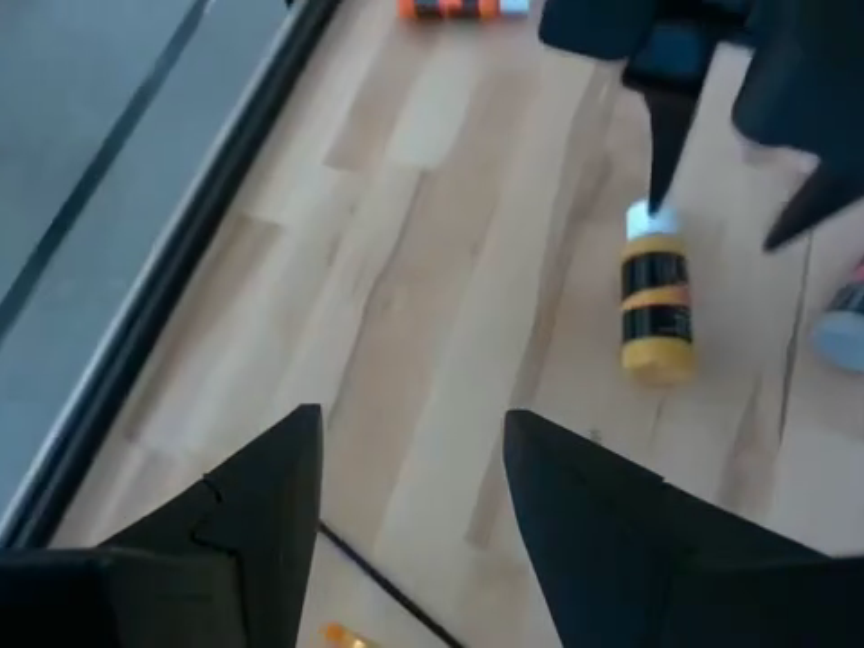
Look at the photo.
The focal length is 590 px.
1. In this picture, the yellow bottle at (657, 310) is left of the gripper or right?
right
2. End effector frame, image vertical: up or down toward the thin dark paintbrush at (384, 582)?
down
3. From the fingertips, how far forward (along the gripper axis) is the thin dark paintbrush at (384, 582)? No need to be exact.
14 cm
